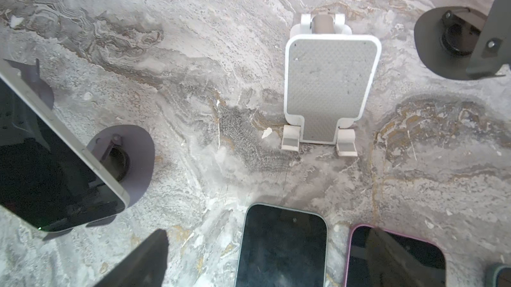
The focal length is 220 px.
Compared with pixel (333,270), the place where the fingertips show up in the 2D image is higher.
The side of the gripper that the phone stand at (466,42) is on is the right.
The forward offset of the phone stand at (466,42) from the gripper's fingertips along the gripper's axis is 0.161 m.
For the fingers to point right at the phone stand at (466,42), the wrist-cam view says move up.
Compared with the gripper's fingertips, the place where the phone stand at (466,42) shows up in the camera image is higher.
